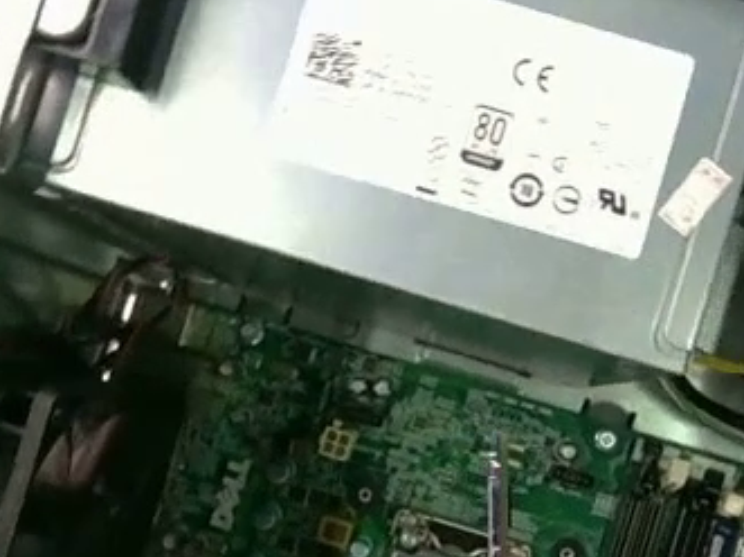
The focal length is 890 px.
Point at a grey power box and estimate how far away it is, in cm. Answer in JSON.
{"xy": [464, 104], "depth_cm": 17.7}
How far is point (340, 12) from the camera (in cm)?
17.7
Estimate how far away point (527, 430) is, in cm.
31.9
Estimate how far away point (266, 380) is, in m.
0.318
